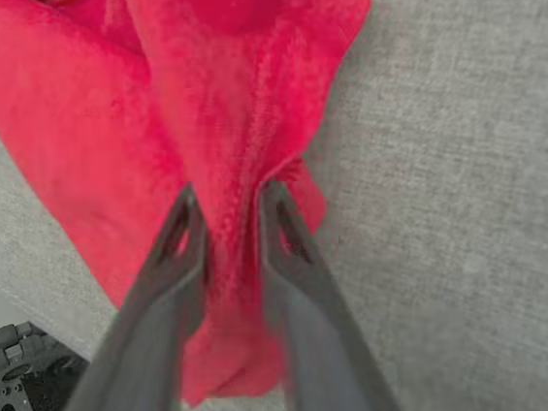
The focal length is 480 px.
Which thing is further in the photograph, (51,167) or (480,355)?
(51,167)

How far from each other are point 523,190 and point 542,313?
24 mm

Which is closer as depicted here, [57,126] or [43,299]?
[57,126]

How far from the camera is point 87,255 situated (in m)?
0.14

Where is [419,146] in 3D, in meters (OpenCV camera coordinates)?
(0.032, -0.013, 0.111)

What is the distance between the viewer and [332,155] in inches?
4.70

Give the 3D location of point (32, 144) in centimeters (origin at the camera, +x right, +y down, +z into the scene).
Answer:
(-7.2, -1.8, 13.5)

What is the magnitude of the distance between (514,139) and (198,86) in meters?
0.07

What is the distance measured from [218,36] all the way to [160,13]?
0.01 meters

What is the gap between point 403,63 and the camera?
0.11 metres

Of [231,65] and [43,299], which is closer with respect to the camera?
[231,65]

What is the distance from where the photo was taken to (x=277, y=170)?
0.353 ft

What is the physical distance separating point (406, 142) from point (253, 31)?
0.04 m

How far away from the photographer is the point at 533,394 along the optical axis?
102 mm

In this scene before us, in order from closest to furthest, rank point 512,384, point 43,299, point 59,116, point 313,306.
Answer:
point 313,306, point 512,384, point 59,116, point 43,299

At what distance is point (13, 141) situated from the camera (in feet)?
0.46

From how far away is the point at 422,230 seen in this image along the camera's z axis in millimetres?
110

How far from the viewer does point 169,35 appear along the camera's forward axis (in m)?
0.10

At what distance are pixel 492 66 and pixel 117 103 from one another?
0.09m

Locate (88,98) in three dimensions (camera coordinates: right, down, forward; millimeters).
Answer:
(-51, -29, 125)

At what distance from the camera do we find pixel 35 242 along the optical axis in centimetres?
17.2

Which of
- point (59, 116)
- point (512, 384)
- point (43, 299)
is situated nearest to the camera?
point (512, 384)

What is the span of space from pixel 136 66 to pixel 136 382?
87 millimetres
